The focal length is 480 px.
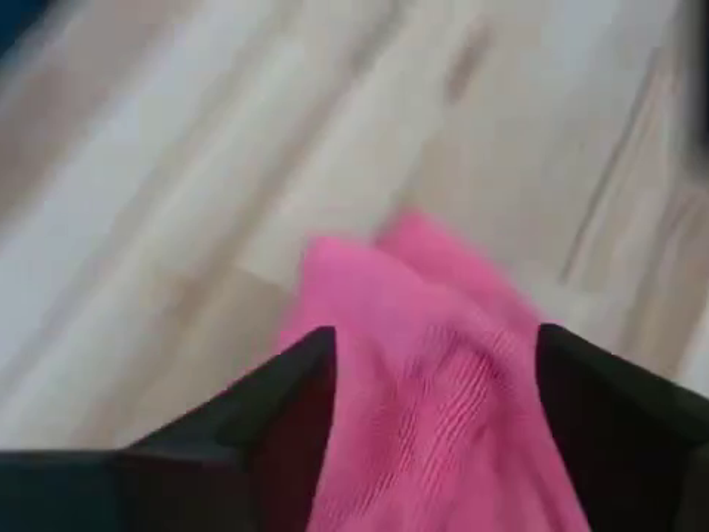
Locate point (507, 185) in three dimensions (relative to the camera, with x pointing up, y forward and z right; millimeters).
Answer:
(34, 199, 65)

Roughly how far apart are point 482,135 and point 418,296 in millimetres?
81

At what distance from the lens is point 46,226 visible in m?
0.20

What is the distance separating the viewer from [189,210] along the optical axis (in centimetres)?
20.2

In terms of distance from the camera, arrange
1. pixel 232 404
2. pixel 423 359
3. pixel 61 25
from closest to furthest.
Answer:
pixel 232 404, pixel 423 359, pixel 61 25

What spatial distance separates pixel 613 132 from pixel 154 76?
0.21 meters

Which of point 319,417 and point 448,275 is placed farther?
point 448,275

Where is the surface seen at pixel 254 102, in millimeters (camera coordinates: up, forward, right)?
(72, 215, -43)

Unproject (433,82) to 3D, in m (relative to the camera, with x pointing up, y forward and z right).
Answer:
(0.083, 0.213, 0.036)

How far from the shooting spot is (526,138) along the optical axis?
204mm

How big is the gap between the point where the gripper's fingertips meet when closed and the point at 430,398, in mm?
68

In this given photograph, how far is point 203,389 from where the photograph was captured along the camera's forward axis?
181 mm

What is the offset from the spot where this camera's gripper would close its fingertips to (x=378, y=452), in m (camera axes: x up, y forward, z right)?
(-0.046, 0.058, -0.012)

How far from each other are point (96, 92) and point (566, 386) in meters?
0.23

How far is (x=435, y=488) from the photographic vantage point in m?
0.16

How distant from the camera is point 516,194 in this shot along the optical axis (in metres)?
0.20

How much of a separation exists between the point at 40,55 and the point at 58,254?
0.324 ft

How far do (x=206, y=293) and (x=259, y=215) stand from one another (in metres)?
0.04

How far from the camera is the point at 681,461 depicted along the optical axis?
0.186 feet

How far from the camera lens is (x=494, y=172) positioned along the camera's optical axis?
201 mm

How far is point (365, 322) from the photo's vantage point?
0.18m

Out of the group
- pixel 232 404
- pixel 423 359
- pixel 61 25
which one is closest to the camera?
pixel 232 404

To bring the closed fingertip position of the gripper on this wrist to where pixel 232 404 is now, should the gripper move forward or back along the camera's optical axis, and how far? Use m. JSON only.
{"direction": "back", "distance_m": 0.040}

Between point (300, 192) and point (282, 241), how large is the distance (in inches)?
0.88

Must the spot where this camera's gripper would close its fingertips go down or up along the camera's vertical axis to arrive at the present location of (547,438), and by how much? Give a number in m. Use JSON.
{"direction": "down", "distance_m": 0.043}

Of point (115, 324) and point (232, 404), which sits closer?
point (232, 404)
